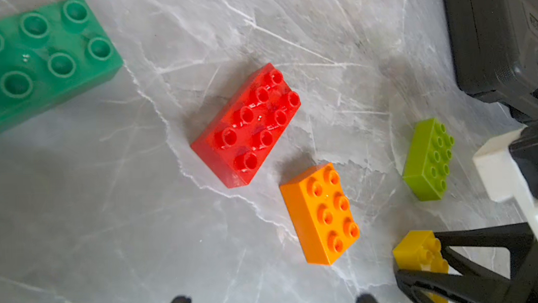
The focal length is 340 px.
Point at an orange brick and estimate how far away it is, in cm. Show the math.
Pixel: (327, 229)
Opposite edges: (294, 226), (350, 205)
Apparent size = sqrt((350 - 294)^2 + (226 - 205)^2) = 60 px
Real size ≈ 3.7 cm
Distance = focal length * real size / apparent size = 340 * 3.7 / 60 = 21.0 cm
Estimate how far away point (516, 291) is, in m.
0.19
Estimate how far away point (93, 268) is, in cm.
14.1
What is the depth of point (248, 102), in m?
0.19
